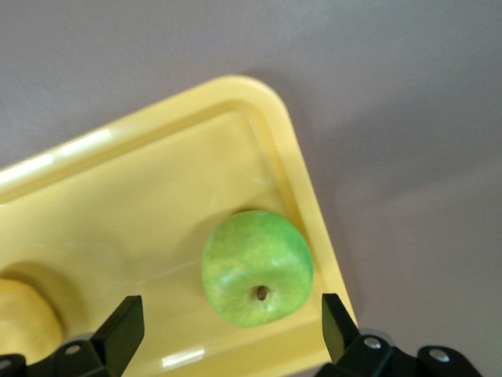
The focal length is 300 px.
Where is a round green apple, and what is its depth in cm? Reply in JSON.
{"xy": [256, 258], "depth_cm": 18.9}
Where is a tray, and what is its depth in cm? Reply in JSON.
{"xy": [108, 215], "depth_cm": 24.4}
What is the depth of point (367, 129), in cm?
23.3
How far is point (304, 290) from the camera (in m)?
0.201
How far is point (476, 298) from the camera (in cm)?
30.2
